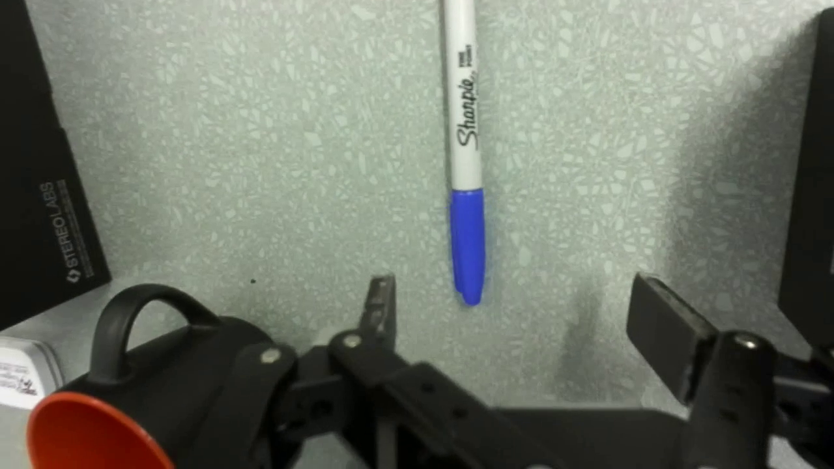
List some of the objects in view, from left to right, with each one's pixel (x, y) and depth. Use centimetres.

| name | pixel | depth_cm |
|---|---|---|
| black stereolabs box | [52, 251] | 25.4 |
| black mug | [143, 407] | 18.8 |

